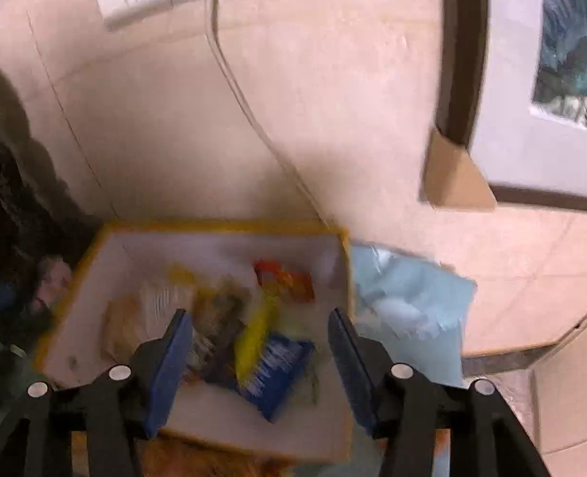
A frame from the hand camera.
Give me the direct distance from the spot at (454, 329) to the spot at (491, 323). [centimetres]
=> roughly 39.9 centimetres
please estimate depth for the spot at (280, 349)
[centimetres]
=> roughly 30.8 centimetres
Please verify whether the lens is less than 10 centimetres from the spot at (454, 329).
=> no
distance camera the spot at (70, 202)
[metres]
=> roughly 0.432 metres
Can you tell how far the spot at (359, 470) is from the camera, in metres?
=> roughly 0.240 metres
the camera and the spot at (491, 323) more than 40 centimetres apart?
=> yes
